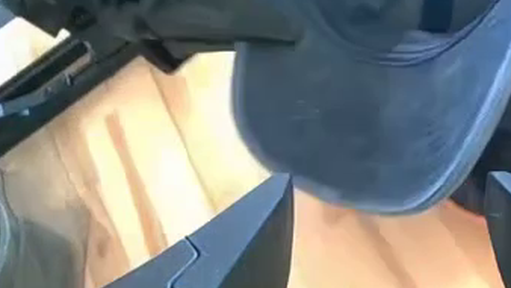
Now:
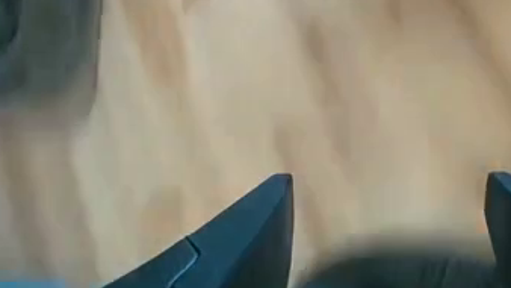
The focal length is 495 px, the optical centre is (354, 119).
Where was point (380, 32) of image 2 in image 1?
out of view
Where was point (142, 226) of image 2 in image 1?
out of view
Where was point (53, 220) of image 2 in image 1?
out of view
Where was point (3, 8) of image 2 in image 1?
out of view
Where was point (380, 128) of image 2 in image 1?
out of view
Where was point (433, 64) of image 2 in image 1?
out of view
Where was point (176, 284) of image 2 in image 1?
on the gripper
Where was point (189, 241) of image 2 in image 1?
on the gripper
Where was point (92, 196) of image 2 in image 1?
out of view
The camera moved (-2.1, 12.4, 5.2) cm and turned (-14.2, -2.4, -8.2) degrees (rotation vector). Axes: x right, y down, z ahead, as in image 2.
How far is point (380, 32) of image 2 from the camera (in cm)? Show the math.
Match in image 1: out of view, so can't triangulate
Estimated depth ≈ 37.5 cm
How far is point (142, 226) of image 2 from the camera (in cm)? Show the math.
Match in image 1: out of view, so can't triangulate
Estimated depth ≈ 40.0 cm
